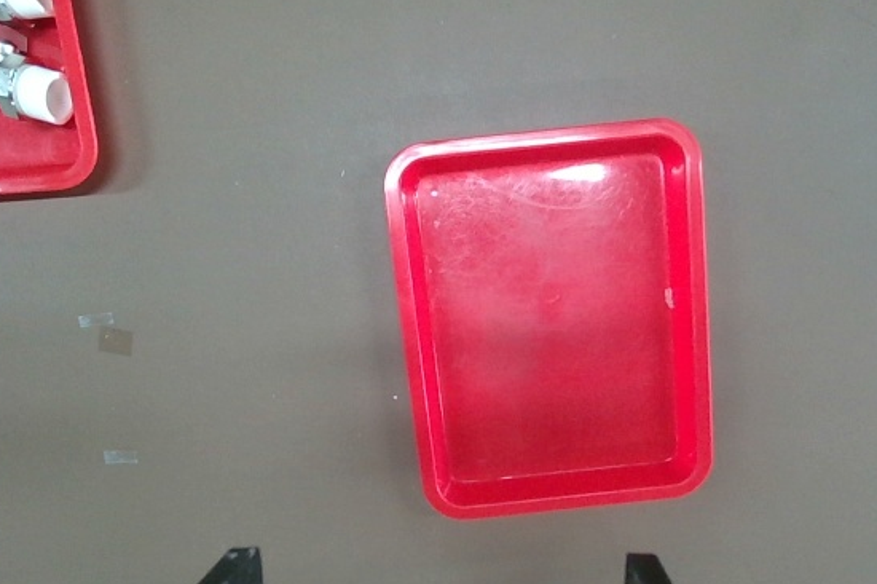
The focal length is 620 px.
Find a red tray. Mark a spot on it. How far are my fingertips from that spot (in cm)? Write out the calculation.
Where the fingertips would meet: at (449, 565), depth ≈ 16.4 cm
Red tray: at (547, 249), depth ≈ 55.2 cm
Ahead = object depth − fingertip depth = 55.2 − 16.4 = 38.8 cm
Right of the fingertips ≈ 6.2 cm
Down from the fingertips ≈ -14.1 cm
Straight-line distance = √(ahead² + right² + down²) = √(38.8² + 6.2² + (-14.1)²) = 41.7 cm
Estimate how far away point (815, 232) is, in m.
0.55
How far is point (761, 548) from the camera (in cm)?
60.8
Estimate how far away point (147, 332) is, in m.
0.56
